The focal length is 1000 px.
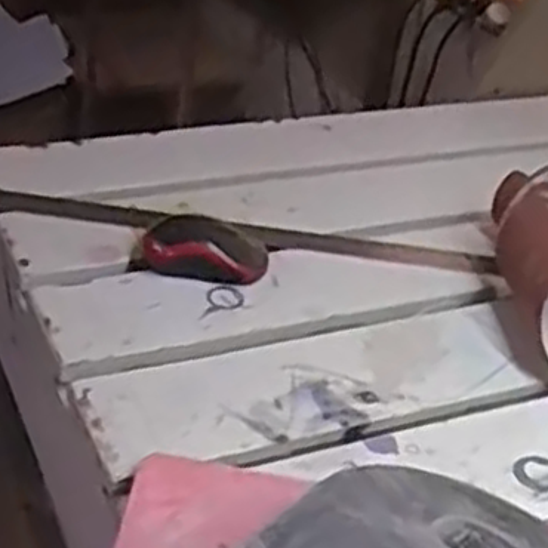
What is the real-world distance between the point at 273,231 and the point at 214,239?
0.248 feet

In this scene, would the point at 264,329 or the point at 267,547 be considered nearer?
the point at 267,547

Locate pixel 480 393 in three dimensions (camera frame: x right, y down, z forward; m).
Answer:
(0.139, 0.080, 0.689)

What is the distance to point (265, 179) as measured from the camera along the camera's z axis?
866mm

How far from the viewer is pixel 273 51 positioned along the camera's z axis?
66.10 inches

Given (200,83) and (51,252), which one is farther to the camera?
(200,83)

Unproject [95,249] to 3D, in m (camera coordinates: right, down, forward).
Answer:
(-0.136, -0.019, 0.755)

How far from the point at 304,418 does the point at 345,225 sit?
245mm

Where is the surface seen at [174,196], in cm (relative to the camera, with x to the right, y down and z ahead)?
(-8.2, -6.4, 81.1)

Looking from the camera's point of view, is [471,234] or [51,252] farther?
[471,234]

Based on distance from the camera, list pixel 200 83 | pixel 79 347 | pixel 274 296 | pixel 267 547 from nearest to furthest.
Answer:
pixel 267 547
pixel 79 347
pixel 274 296
pixel 200 83

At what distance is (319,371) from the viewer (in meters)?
0.68

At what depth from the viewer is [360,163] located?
92.8cm

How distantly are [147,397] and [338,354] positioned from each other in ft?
0.47

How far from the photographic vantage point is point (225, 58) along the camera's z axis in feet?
5.50

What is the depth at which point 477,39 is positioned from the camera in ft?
4.74

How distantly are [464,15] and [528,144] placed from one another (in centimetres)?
47.1

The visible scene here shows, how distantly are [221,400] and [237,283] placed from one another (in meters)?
0.13

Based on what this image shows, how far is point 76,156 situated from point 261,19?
797 millimetres

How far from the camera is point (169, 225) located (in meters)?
0.75

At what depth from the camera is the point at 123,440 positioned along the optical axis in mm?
602

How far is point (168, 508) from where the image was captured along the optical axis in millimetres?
550

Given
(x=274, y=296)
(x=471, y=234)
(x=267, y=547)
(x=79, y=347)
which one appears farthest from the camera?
(x=471, y=234)
